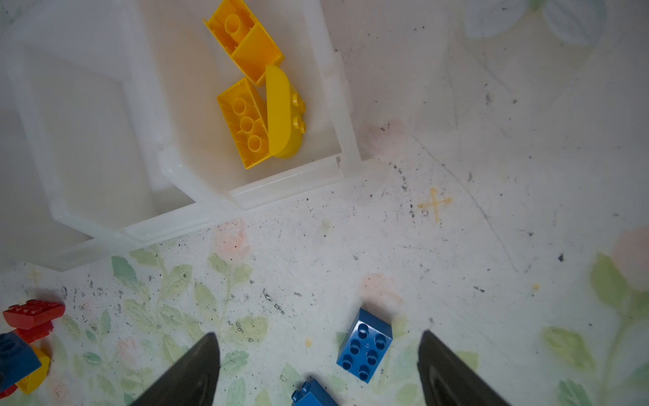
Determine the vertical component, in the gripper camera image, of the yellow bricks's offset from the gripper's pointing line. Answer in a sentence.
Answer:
On the wrist cam picture, the yellow bricks are away from where the fingers aim, vertically, by 7cm up.
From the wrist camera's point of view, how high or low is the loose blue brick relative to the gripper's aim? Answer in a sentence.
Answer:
The vertical component of the loose blue brick's offset from the gripper axis, in the wrist image, is 10cm down.
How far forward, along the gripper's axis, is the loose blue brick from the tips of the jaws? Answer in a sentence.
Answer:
The along-axis distance from the fingertips to the loose blue brick works out to 7cm.
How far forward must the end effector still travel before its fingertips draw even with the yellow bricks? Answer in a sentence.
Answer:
The forward offset of the yellow bricks from the gripper's fingertips along the gripper's pointing direction is 15cm.
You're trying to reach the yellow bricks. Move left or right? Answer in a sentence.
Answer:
The side of the gripper that the yellow bricks is on is the left.
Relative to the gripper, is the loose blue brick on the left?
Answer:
No.
